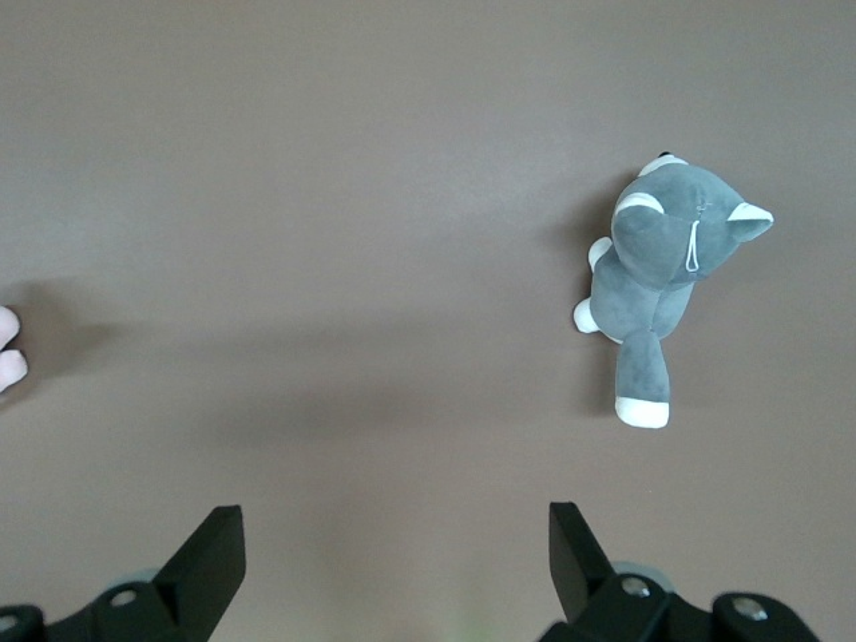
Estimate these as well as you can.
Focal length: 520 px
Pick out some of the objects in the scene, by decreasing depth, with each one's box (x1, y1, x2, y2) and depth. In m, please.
1. white plush toy: [0, 308, 28, 392]; 0.613 m
2. gray plush toy: [574, 152, 773, 428]; 0.454 m

